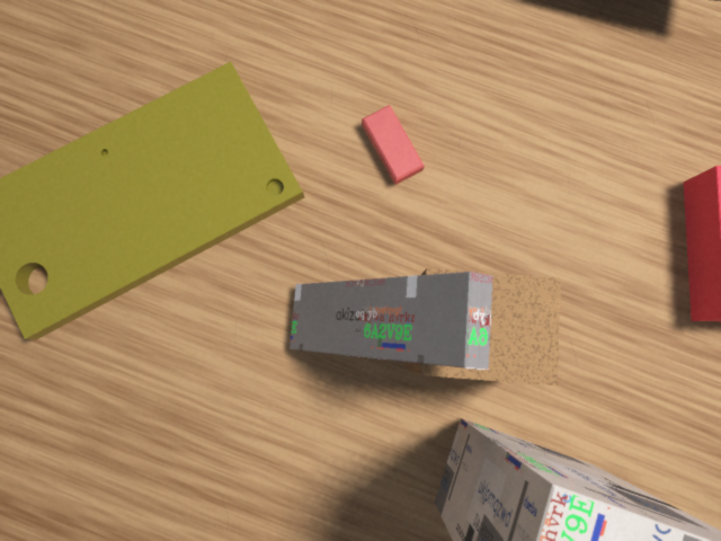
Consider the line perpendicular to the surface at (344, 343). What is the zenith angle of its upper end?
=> 53 degrees
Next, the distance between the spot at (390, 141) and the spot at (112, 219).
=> 8 inches
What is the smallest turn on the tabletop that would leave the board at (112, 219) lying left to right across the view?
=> 29 degrees
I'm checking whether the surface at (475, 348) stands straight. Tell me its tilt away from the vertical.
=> 53 degrees
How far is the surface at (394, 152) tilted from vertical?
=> 90 degrees
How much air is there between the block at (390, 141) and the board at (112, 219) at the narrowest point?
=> 2 inches
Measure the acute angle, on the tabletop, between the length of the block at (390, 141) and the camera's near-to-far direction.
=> 30 degrees
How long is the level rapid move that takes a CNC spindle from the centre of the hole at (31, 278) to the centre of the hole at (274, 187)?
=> 7 inches
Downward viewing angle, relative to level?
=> 83 degrees
